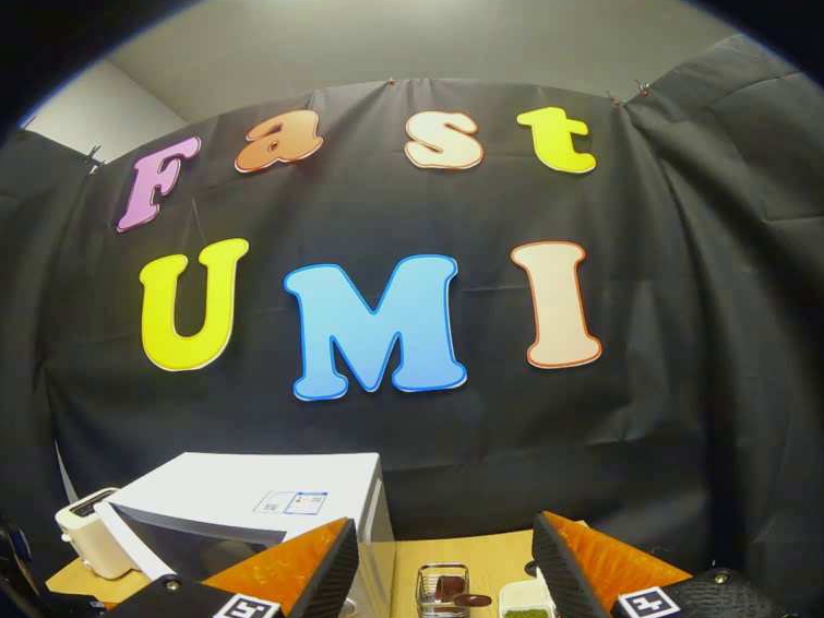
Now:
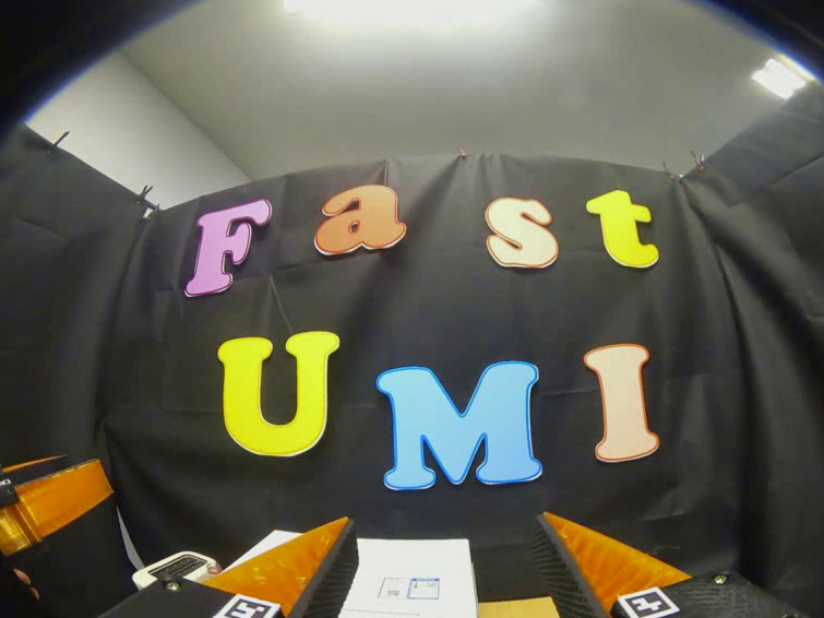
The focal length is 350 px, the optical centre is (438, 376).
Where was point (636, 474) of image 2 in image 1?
[578, 385]
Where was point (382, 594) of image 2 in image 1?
[258, 508]
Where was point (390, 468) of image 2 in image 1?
[299, 376]
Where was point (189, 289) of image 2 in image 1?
[120, 225]
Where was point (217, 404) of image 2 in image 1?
[136, 325]
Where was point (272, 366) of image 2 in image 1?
[185, 279]
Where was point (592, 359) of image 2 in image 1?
[519, 256]
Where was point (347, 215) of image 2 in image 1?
[268, 137]
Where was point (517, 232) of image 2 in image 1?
[439, 138]
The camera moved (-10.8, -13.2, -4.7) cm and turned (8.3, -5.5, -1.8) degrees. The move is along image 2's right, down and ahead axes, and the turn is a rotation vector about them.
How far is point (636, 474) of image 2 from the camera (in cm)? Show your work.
Match in image 1: (578, 385)
Lens distortion: too large to triangulate
Depth ≈ 69.6 cm
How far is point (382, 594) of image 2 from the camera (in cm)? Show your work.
Match in image 1: (258, 508)
Lens distortion: too large to triangulate
Depth ≈ 41.5 cm
